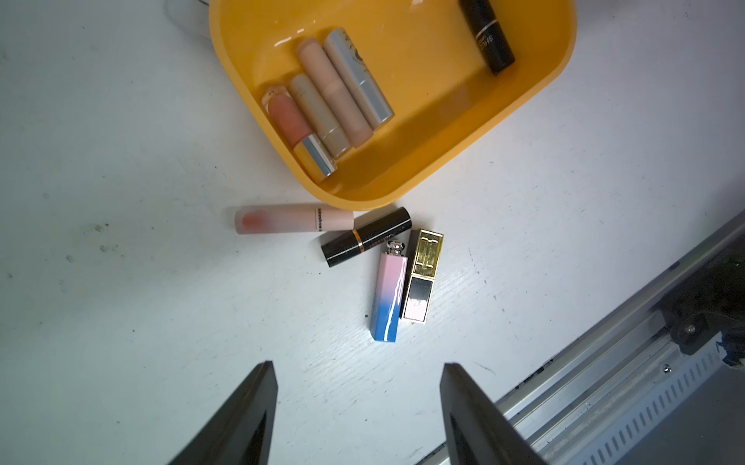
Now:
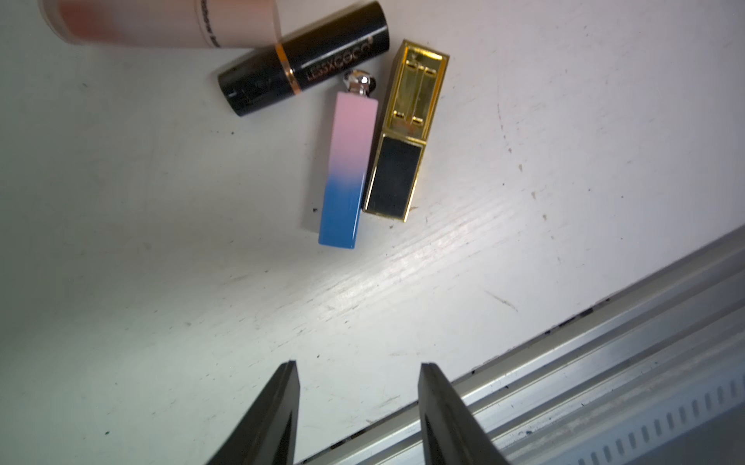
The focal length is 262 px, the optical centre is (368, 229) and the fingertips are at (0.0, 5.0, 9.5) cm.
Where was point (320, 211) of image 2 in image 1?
[370, 317]
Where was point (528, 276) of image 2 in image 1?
[499, 348]
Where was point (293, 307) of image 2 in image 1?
[351, 383]
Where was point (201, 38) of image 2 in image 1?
[313, 229]
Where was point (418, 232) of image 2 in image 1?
[429, 325]
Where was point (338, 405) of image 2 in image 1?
[380, 459]
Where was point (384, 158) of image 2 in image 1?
[412, 288]
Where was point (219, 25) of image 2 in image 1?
[325, 224]
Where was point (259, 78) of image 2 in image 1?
[345, 248]
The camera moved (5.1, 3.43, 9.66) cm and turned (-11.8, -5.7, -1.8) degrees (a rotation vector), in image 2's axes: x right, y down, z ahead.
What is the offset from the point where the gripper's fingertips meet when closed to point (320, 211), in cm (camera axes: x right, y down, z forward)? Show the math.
In image 1: (370, 317)
Lens distortion: small
Corrected for the turn = (370, 317) rotated by (11.8, 5.7, 1.8) degrees = (394, 261)
Shift in x = 394 - 320 = 74 px
Pixels from centre = 394 - 368 = 26 px
Depth = (focal length * move right - pixels from centre * move ahead) / shift = (262 * 5.1 - 26 * 9.66) / 74 = (1336.2 - 251.16) / 74 = 1085.04 / 74 = 14.7 cm
Right of the camera = (x - centre x) * depth / focal length = (320 - 368) * 14.7 / 262 = -2.7 cm
Down from the camera = (y - centre y) * depth / focal length = (211 - 229) * 14.7 / 262 = -1.0 cm
Offset = (right, down, depth) - fingertips = (-2.7, -1.0, 14.7) - (0.0, 5.0, 9.5) = (-2.7, -6.0, 5.2) cm
Between the fingers? no
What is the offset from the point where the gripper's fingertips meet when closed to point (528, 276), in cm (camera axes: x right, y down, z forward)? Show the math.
In image 1: (499, 348)
Lens distortion: small, but non-square pixels can throw off triangulation
Estimated depth ≈ 17.0 cm
Right of the camera ≈ 10.5 cm
Down from the camera ≈ 2.9 cm
Offset = (right, down, depth) - fingertips = (10.5, 2.9, 17.0) - (0.0, 5.0, 9.5) = (10.5, -2.1, 7.5) cm
Between the fingers? no
